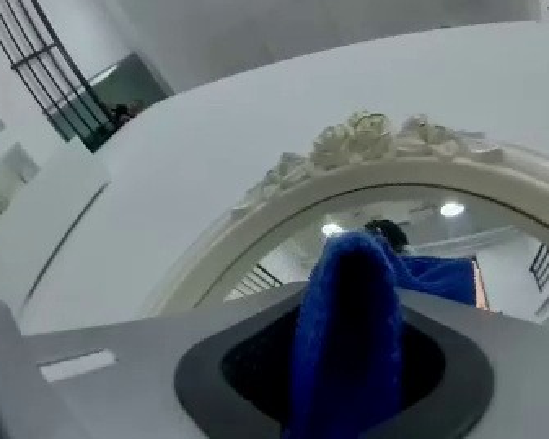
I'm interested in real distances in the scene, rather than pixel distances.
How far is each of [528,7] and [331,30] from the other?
3.098 m

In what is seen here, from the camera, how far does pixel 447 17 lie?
7.162 ft

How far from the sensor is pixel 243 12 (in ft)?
9.703

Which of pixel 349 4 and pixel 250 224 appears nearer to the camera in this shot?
pixel 250 224

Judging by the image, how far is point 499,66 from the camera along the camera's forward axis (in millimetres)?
253

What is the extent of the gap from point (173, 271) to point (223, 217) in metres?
0.090

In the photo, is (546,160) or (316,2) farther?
(316,2)

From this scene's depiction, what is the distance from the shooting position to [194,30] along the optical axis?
3.272 meters

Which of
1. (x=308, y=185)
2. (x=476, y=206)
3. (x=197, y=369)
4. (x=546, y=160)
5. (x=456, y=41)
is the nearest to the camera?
(x=197, y=369)

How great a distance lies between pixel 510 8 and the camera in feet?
5.185

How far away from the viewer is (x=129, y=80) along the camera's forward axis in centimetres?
349.5

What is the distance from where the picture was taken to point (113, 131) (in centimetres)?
338.5

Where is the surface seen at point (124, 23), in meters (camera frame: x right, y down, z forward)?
(-2.681, -2.923, 3.109)

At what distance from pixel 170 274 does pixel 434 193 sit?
318 mm

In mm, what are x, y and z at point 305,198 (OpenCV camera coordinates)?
(36, -24, 292)

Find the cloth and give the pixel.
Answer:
(341, 372)

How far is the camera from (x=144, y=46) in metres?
3.527

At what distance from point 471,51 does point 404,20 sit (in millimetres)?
3581
